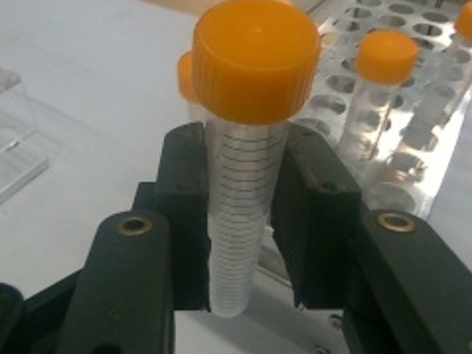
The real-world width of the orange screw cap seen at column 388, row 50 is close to 19 mm.
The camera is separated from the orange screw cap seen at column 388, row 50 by 153 mm.
